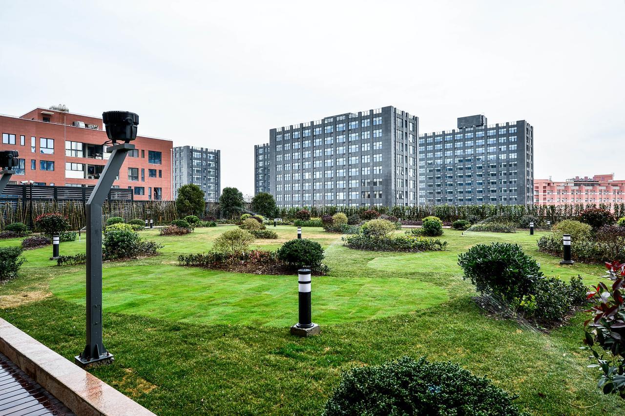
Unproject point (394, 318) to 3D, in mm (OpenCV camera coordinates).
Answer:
(1383, 1871, 5953)

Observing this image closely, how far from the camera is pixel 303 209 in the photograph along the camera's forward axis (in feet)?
129

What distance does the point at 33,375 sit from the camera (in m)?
3.97

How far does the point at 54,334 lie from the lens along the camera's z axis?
5.40m

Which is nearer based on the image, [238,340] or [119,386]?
[119,386]

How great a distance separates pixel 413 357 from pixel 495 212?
117 ft

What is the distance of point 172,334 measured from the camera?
17.5ft

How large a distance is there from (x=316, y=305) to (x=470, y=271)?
2.98 m

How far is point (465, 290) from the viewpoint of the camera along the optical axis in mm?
7930

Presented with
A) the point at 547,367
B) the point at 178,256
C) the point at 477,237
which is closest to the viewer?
the point at 547,367

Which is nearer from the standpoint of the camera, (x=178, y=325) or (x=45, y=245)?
(x=178, y=325)

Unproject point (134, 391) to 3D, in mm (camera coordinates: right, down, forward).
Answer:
(-1842, 1903, 3643)

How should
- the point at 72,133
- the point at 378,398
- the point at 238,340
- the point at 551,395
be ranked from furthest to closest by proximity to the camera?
the point at 72,133, the point at 238,340, the point at 551,395, the point at 378,398

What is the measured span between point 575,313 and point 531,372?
3030mm

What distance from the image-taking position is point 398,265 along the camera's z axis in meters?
11.7

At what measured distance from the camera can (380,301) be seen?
7.03m

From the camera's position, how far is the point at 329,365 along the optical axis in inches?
165

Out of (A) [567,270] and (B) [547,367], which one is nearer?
(B) [547,367]

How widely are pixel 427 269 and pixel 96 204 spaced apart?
9.24 m

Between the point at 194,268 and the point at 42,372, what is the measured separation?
770 centimetres

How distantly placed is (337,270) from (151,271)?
18.9ft

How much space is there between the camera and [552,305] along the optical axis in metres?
5.74

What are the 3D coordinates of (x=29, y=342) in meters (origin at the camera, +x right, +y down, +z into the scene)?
(-3.69, 1.74, 4.58)
